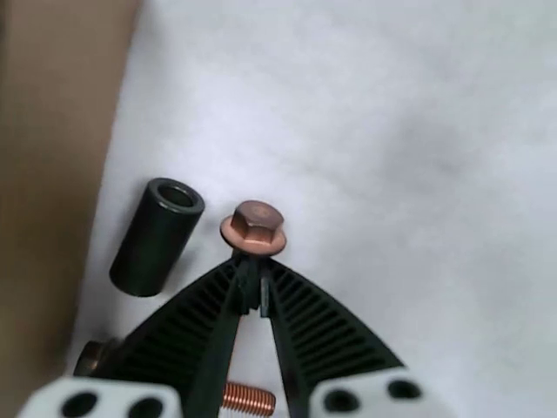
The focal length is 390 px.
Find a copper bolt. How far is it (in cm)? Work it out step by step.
Location: (254, 228)
Edges: (220, 228), (283, 228)
Span in the image = 283 - 220 = 63 px
Real span ~ 1.9 cm
Depth = focal length * real span / span in the image = 390 * 1.9 / 63 = 11.8 cm
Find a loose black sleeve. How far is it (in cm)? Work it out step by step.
Location: (157, 238)
Edges: (127, 294), (182, 183)
Span in the image = sqrt((182 - 127)**2 + (294 - 183)**2) = 124 px
Real span ~ 3.7 cm
Depth = focal length * real span / span in the image = 390 * 3.7 / 124 = 11.6 cm
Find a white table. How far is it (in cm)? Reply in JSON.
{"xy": [392, 131], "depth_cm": 11.2}
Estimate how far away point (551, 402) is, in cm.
15.5
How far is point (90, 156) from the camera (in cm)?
11.0
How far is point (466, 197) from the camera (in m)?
0.120
